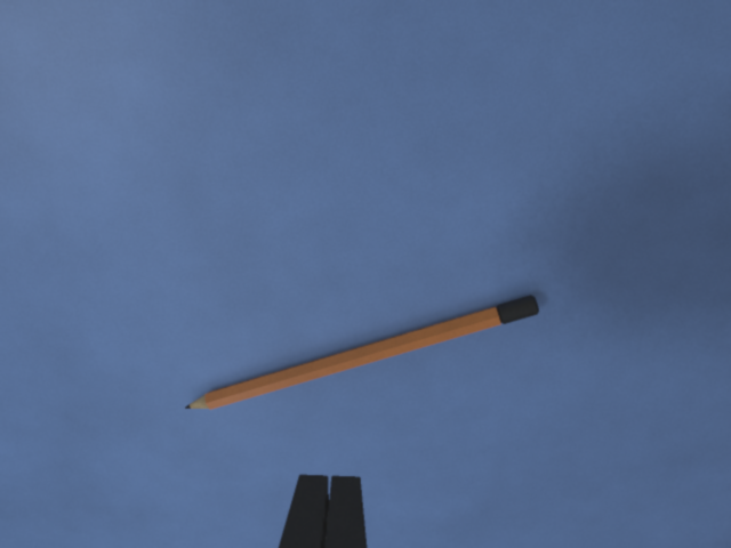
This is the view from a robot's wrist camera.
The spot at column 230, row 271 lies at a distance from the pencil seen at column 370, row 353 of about 6.0cm.
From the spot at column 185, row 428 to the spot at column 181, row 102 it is 14.1cm.
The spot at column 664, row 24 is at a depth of 17.0cm.
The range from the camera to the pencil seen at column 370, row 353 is 22.4cm.
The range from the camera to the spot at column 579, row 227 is 20.5cm.
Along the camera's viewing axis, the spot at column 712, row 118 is 18.5cm out.
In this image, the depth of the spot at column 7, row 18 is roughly 16.7cm.
